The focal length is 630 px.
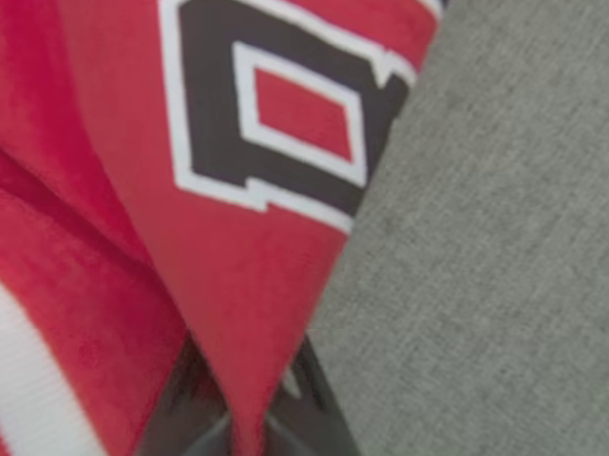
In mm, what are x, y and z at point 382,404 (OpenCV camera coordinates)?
(15, 35, 123)

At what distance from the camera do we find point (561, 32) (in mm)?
148

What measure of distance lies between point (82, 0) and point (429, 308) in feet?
0.28

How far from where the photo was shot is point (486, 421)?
128 mm

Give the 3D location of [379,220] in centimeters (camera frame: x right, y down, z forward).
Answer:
(1.5, -0.1, 12.9)

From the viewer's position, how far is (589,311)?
139mm

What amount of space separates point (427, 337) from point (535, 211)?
0.120ft

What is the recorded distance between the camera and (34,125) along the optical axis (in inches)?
4.00

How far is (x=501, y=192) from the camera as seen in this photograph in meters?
0.14

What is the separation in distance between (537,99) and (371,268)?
0.176 ft

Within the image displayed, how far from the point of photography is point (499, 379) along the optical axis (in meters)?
0.13

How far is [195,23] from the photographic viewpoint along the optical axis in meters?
0.10

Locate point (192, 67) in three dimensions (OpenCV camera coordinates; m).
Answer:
(-0.017, -0.024, 0.095)

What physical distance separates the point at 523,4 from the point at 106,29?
96 mm

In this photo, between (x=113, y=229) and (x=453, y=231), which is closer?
(x=113, y=229)

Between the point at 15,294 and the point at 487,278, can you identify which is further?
the point at 487,278

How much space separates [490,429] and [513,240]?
0.04 m

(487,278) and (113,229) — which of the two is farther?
(487,278)

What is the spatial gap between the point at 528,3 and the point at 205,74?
87 millimetres

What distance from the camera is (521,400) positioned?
131mm

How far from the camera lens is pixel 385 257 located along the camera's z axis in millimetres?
128
